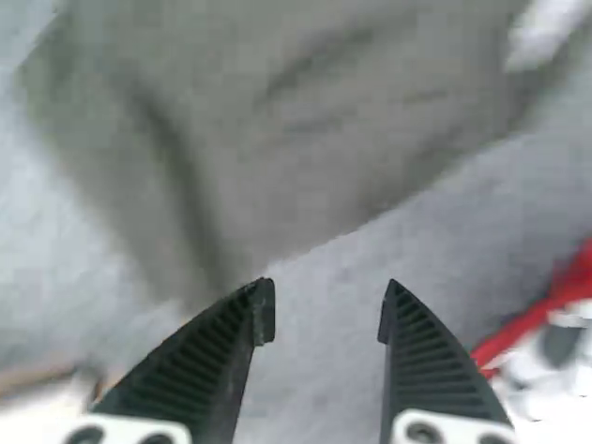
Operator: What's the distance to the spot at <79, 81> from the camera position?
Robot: 17.9 cm or so.
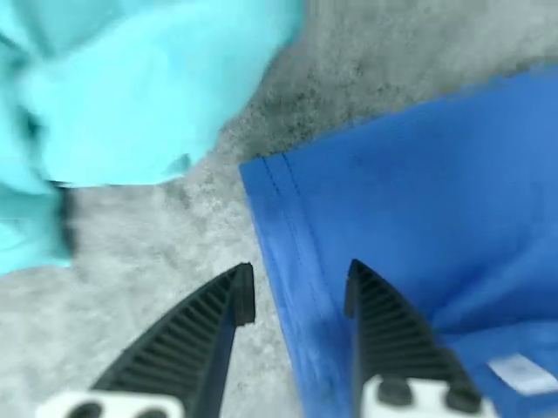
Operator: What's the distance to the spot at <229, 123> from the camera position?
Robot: 15.7 cm or so.
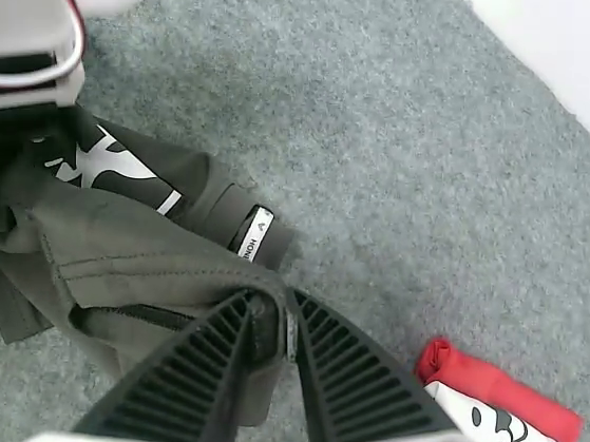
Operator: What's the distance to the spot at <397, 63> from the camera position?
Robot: 37.6 cm or so.
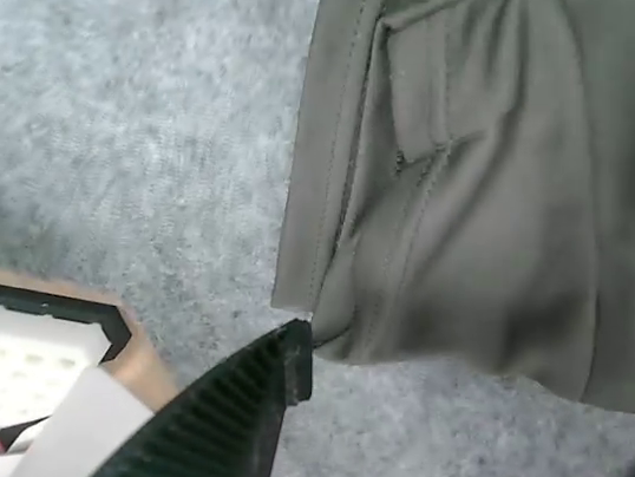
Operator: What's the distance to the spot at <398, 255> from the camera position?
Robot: 16.3 cm or so.
